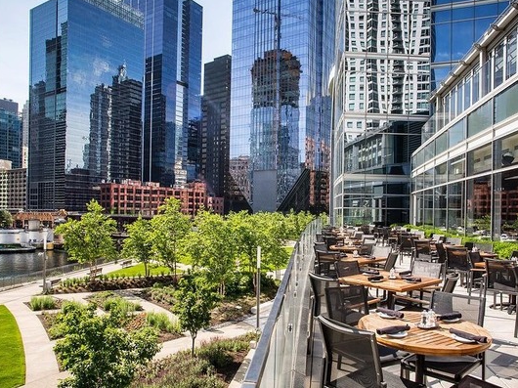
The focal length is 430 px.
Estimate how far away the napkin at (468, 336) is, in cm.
385.2
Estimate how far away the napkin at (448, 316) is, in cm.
455.1
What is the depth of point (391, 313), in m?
4.695
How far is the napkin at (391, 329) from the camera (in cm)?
399.6
